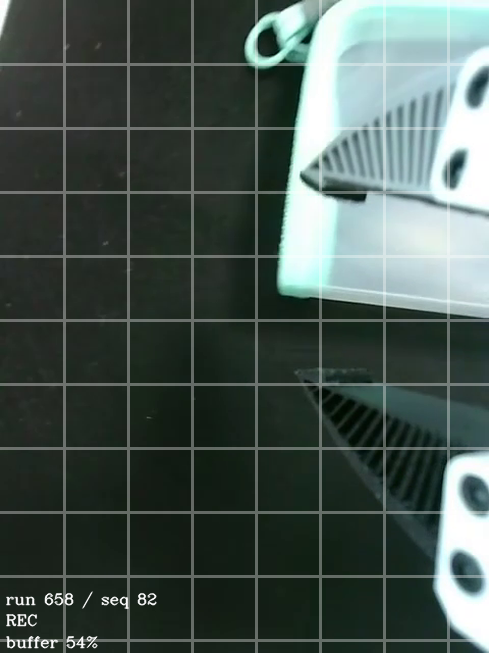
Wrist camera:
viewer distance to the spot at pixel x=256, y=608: 0.23 m.
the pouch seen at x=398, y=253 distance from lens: 0.20 m.
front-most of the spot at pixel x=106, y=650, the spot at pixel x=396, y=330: The spot at pixel x=396, y=330.
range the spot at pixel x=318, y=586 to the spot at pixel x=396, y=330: 0.13 m.
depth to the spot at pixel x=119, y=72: 0.22 m.
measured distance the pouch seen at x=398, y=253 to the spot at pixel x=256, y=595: 0.18 m.
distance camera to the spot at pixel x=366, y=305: 0.21 m.
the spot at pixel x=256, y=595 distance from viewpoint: 0.23 m.
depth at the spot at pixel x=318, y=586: 0.22 m.
